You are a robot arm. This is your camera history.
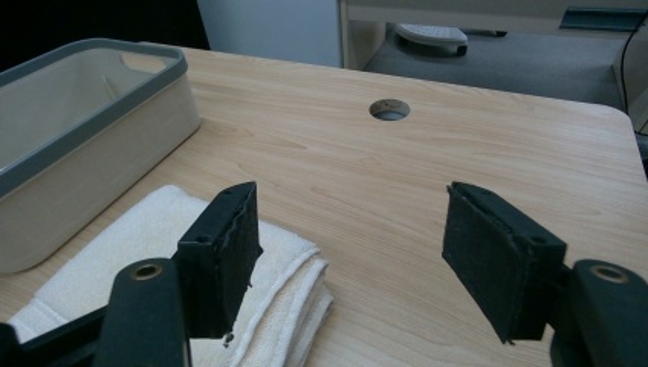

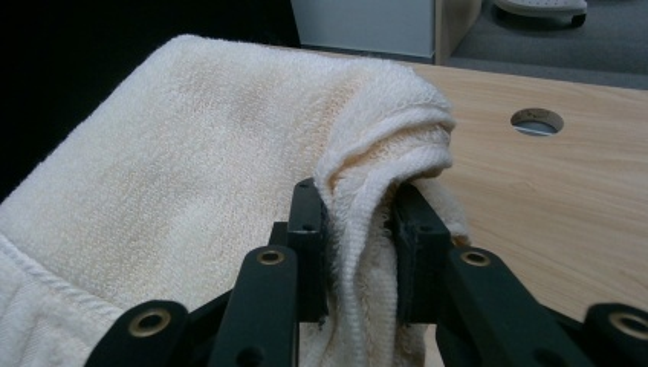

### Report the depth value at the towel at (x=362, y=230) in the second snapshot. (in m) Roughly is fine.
0.07

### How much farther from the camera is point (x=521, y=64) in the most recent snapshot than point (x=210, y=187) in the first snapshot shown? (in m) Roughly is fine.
1.06

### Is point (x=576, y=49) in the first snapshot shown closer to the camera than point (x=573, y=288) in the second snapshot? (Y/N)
N

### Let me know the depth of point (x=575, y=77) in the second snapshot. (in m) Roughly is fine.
1.27

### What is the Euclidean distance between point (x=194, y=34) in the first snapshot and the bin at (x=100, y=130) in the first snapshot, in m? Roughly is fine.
1.36

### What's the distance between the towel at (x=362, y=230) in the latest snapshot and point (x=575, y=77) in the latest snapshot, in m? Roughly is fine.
1.59

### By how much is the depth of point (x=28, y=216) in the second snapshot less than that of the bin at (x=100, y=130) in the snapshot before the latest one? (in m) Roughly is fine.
0.19

